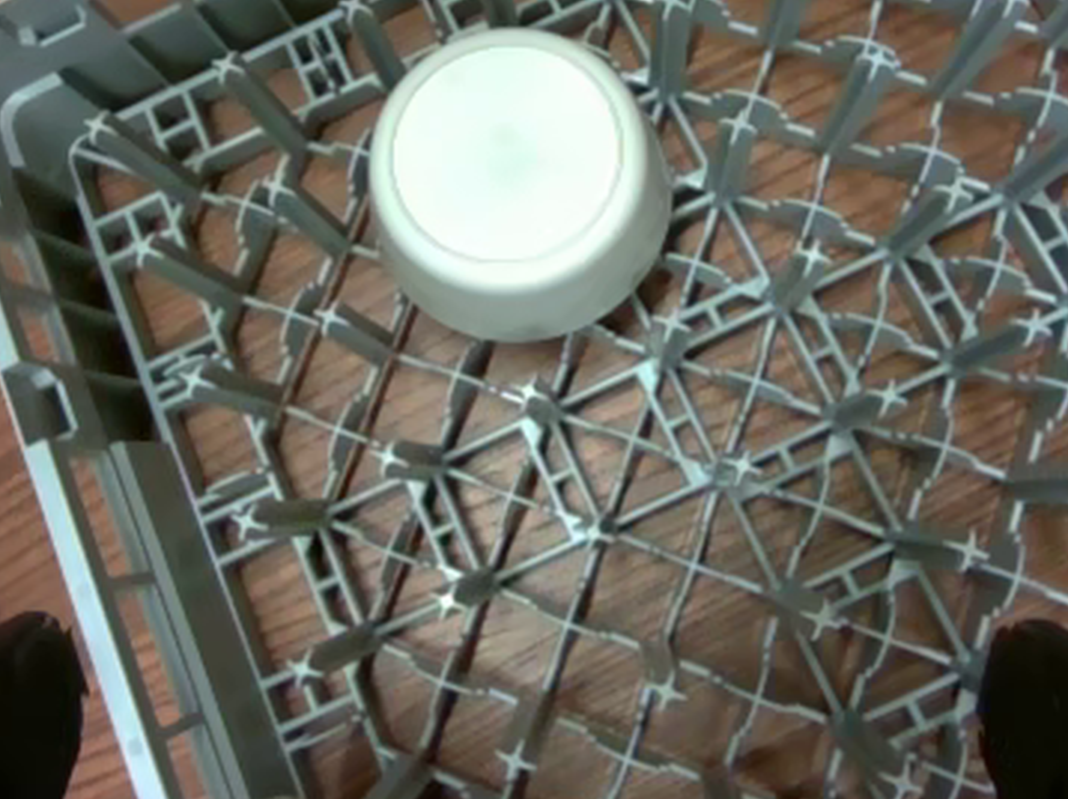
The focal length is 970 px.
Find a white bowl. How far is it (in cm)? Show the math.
Position in the image: (520, 174)
Edge pixels: (479, 34), (555, 334)
Size in pixels = √((555 - 479)² + (334 - 34)²) = 309 px
Actual size ≈ 11.1 cm
Distance = focal length × actual size / size in pixels = 970 × 11.1 / 309 = 34.8 cm
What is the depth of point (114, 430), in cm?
38.1
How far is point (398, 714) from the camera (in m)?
0.389
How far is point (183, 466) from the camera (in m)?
0.407
